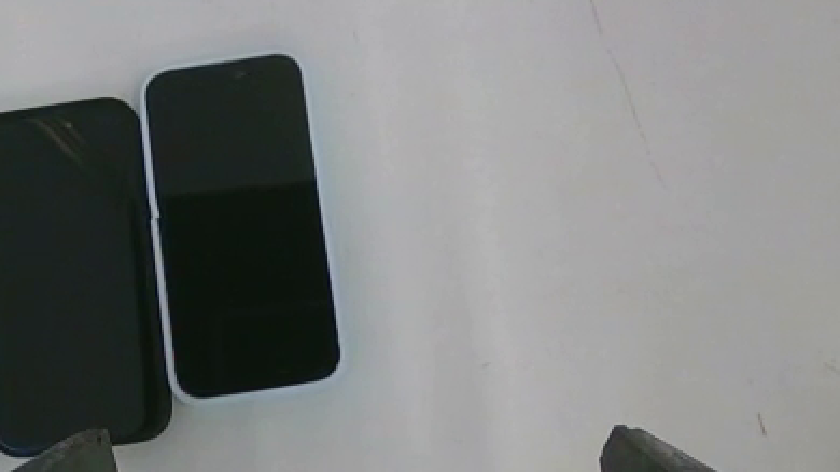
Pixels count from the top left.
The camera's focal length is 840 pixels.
- the phone at x=244, y=276 real-world length: 15 centimetres
- object width the phone at x=244, y=276: 7 centimetres
- camera depth of the phone at x=244, y=276: 36 centimetres
